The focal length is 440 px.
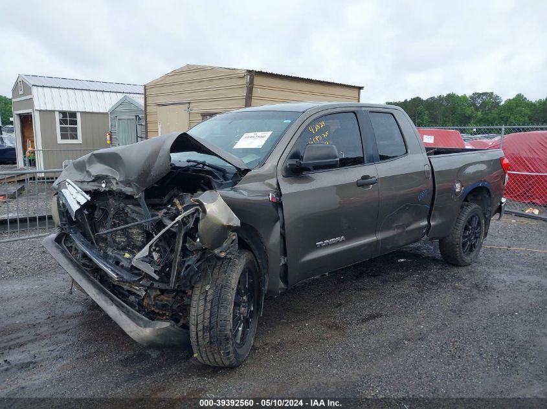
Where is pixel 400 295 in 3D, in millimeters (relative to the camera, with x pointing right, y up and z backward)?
(1359, -978, -4762)

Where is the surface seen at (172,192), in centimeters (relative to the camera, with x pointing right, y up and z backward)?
(-75, 9, -332)

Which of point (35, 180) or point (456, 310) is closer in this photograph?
point (456, 310)

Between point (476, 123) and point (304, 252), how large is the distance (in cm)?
4947

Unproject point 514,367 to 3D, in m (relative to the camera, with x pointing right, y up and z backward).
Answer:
(1.81, -1.22, -3.34)

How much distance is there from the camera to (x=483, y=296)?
15.6ft

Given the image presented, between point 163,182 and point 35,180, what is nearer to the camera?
point 163,182

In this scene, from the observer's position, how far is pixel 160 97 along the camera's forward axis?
14.4 metres

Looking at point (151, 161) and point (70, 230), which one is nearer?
point (151, 161)

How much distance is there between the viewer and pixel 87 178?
3471mm

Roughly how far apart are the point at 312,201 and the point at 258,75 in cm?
819

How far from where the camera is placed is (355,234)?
4.11 metres

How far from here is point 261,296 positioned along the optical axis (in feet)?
11.5

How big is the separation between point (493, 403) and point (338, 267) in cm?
162

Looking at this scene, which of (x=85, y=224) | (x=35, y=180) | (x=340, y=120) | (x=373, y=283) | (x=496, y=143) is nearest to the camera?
(x=85, y=224)

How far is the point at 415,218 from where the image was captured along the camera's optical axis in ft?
15.7

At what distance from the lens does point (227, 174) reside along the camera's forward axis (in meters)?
3.54

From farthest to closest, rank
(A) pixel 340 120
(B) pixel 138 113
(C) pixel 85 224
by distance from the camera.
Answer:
(B) pixel 138 113
(A) pixel 340 120
(C) pixel 85 224

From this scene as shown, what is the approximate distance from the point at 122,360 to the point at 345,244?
2.08 m

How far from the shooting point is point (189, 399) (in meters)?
2.88

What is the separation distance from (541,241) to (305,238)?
18.1 feet

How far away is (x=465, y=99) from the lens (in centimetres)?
5141

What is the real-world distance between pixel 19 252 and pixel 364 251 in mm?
4916
